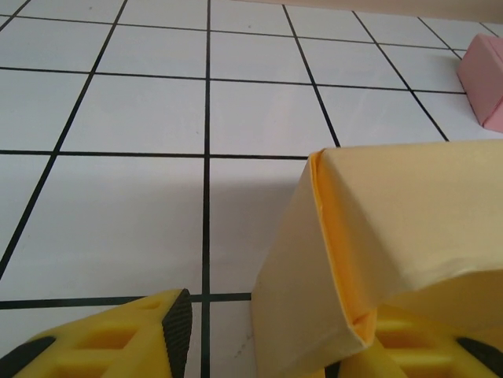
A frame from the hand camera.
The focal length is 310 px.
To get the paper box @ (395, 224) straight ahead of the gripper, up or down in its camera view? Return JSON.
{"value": "up"}
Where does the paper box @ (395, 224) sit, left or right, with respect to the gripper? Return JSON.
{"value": "right"}
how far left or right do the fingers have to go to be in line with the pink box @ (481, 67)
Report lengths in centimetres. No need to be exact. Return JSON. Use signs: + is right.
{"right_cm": 22}
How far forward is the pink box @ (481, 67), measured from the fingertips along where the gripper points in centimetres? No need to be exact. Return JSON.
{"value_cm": 25}
